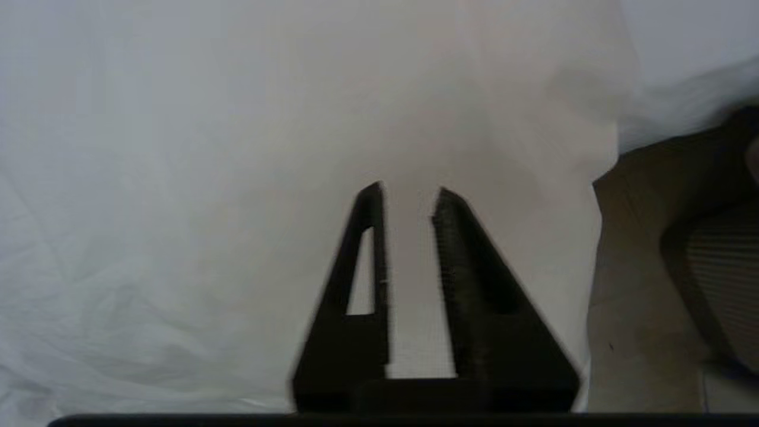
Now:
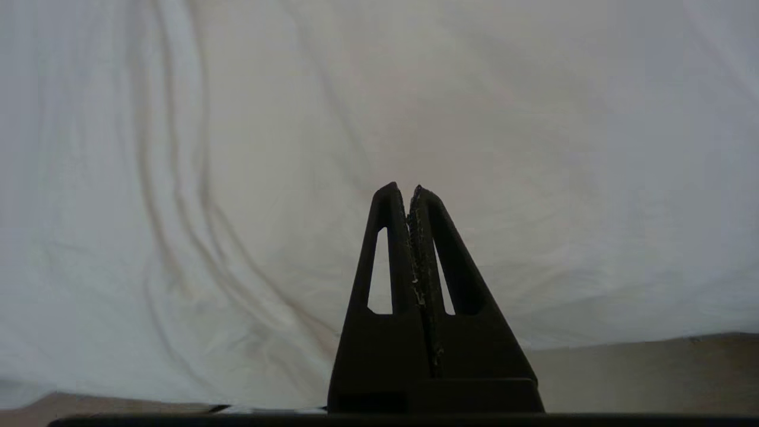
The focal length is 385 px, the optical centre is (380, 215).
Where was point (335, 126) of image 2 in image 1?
out of view
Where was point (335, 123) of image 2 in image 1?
out of view
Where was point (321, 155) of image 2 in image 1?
out of view
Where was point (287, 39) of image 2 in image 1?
out of view
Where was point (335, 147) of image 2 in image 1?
out of view
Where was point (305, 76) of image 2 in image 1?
out of view
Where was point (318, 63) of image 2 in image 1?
out of view
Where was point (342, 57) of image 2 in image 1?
out of view
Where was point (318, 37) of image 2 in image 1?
out of view
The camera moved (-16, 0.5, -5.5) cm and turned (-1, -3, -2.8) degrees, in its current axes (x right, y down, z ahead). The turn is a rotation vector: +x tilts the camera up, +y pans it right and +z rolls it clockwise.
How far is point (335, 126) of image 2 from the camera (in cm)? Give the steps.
Match in image 1: out of view, so can't triangulate
Depth by eye ≈ 24.9 cm
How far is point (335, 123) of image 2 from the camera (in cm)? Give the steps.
Match in image 1: out of view, so can't triangulate
Depth by eye ≈ 24.9 cm
